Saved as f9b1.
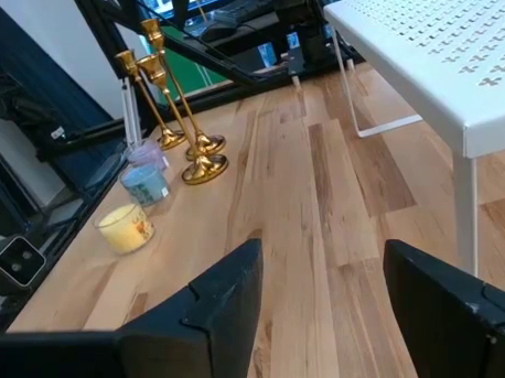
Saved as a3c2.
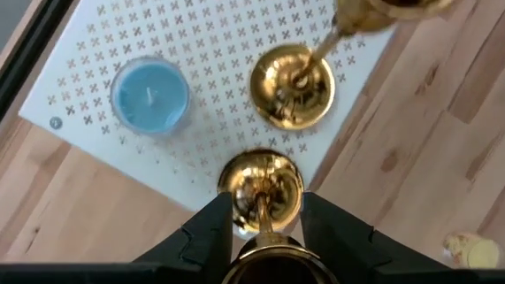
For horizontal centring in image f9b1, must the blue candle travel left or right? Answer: right
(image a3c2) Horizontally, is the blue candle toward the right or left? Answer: left
